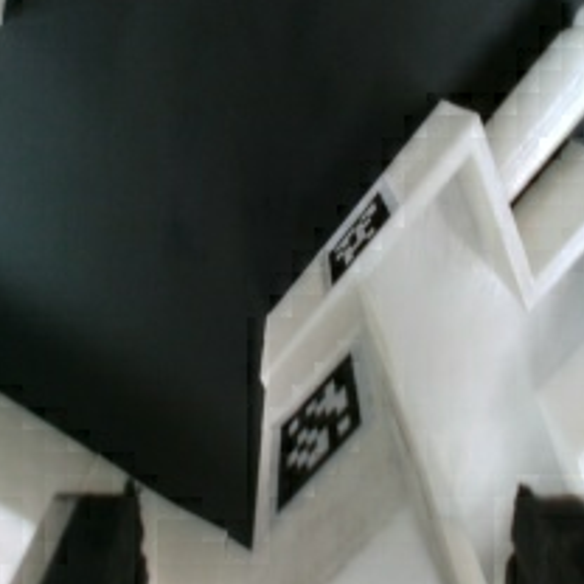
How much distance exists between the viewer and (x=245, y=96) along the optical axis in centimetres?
14.3

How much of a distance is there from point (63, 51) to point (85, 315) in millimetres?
49

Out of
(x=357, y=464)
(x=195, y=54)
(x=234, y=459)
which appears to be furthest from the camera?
(x=234, y=459)

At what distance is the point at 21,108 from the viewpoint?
144 mm

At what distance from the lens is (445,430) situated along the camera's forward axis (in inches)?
6.35

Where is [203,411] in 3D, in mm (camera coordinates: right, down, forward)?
(-32, 24, 161)

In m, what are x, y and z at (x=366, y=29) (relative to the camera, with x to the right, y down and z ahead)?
(0.023, -0.046, 0.139)

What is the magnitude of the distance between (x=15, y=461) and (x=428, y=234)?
141 mm

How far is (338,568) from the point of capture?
0.068 m

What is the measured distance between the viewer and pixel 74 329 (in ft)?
0.512

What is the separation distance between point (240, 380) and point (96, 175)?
0.202 ft

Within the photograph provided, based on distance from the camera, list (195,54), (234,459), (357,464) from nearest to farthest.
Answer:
(357,464), (195,54), (234,459)

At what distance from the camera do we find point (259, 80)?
142 mm

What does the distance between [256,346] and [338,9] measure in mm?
69

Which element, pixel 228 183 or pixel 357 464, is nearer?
pixel 357 464

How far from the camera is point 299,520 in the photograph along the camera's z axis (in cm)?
8.2

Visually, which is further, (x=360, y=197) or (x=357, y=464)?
(x=360, y=197)

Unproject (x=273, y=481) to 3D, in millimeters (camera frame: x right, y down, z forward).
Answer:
(-4, 23, 95)

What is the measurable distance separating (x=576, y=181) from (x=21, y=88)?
175 millimetres

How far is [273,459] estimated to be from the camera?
0.330ft

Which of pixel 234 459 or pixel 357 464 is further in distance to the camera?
pixel 234 459

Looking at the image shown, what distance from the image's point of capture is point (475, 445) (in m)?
0.162

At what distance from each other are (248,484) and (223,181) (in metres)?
0.065
